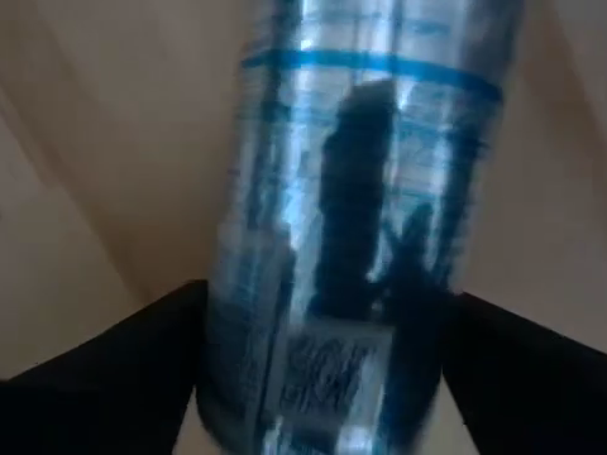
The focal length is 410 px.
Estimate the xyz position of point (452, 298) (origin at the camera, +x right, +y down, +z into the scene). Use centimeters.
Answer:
(3.1, 1.5, 8.8)

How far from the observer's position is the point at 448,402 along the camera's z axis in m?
0.12

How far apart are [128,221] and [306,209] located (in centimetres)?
5.9

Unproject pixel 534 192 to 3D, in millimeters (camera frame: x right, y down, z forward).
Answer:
(63, -10, 115)

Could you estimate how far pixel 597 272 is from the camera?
12.0cm

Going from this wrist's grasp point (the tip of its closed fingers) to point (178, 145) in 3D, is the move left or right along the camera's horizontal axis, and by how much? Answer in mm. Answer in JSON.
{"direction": "left", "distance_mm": 38}

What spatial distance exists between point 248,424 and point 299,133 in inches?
2.23

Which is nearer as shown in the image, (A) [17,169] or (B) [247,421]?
(B) [247,421]

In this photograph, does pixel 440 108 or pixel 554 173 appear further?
pixel 554 173

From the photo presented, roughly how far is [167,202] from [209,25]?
0.154 feet

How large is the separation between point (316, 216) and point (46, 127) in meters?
0.08

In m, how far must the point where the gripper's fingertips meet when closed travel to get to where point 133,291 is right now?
0.05

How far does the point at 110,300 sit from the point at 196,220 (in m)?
0.03

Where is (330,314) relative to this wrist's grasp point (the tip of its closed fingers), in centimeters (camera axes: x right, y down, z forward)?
(0.0, -0.4, -3.4)

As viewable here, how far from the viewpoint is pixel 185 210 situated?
0.361ft

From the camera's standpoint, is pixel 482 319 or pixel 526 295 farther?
pixel 526 295

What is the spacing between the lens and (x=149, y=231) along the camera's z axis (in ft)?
0.36

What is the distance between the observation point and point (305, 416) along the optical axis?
3.05 inches

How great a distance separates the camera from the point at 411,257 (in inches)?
3.06

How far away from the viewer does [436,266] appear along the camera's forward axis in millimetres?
80

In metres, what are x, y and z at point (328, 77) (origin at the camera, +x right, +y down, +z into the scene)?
(0.004, -0.027, 0.073)

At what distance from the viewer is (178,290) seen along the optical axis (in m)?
0.10

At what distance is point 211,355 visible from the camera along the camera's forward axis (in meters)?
0.08

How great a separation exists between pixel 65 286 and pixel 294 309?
0.243 feet

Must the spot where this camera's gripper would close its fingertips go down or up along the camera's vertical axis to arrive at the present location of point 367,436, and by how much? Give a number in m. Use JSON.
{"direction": "down", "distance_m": 0.020}
